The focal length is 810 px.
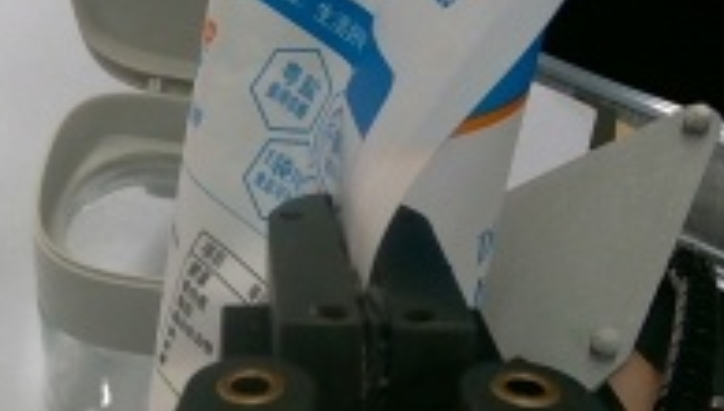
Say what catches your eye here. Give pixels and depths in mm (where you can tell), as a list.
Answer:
- bag (375, 5)
- jar (106, 274): 213 mm

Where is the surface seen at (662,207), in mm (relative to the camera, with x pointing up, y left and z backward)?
(-1, -60, -169)

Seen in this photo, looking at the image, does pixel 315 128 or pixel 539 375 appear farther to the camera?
pixel 315 128

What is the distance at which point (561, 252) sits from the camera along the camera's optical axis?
0.563 ft

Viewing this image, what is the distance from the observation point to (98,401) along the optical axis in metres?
0.266

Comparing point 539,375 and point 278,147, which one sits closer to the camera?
point 539,375

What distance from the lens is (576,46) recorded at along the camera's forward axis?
1.546m

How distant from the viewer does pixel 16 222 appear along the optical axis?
339 millimetres

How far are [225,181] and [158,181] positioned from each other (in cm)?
13.0

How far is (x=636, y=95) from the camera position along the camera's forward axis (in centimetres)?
158.7

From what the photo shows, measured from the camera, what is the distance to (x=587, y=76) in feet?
5.186

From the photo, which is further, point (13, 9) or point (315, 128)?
point (13, 9)

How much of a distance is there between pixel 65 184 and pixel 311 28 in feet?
0.474

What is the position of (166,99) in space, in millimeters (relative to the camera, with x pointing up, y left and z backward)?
(34, 64, -264)

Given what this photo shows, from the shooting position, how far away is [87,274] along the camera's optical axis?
212 mm

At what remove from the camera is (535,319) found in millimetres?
169

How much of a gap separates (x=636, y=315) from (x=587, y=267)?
14 mm
